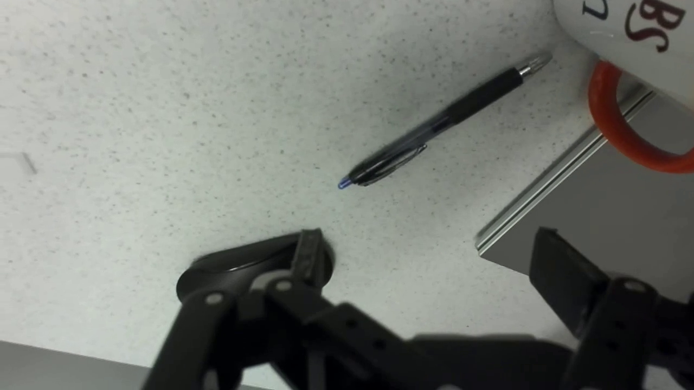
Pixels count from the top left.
Is the camera more than 70 cm away from the flat silver slab @ <612, 210>? True or false? false
Is the camera more than 10 cm away from the spot at <49, 56>? True or false? true
Is the camera more than 7 cm away from the mug cup @ <634, 43>? True or false? true
Is the camera more than 67 cm away from the spot at <612, 208>? True or false? false
Is the camera more than 18 cm away from the spot at <373, 256>? True or false? true
Is the camera more than 10 cm away from the pen @ <447, 119>? True or false? true
How much more depth does the spot at <366, 203> have than the table @ <162, 119>? 5.7 cm
